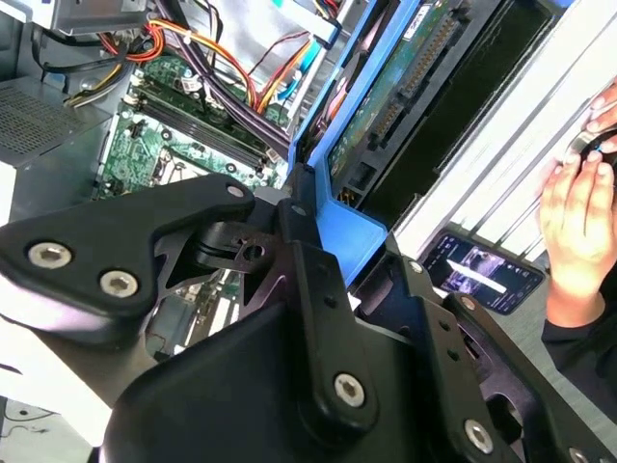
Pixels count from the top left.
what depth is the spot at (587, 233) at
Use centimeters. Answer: 39.8 centimeters.
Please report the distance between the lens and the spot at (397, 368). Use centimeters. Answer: 8.4 centimeters.
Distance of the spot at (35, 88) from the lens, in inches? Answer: 14.5 inches.
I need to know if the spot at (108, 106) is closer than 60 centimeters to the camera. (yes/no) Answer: Yes.
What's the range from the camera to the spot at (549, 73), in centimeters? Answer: 37.5 centimeters.
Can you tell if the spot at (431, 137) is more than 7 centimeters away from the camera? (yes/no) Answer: Yes.
